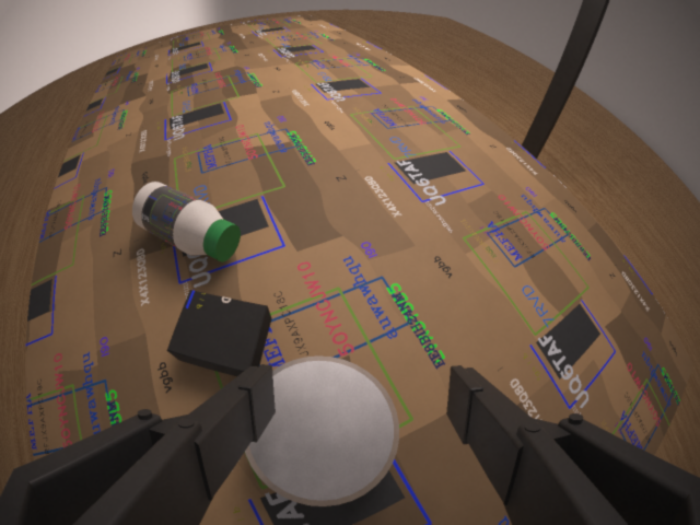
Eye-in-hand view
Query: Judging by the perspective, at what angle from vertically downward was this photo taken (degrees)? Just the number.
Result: 35
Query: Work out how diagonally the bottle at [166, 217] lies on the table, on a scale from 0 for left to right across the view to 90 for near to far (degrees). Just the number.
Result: 24
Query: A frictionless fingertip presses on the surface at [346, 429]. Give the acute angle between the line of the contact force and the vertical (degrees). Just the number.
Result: 0
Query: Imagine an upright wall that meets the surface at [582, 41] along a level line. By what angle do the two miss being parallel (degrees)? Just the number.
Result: 0
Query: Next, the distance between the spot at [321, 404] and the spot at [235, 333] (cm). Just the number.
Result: 7
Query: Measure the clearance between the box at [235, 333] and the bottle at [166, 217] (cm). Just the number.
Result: 3
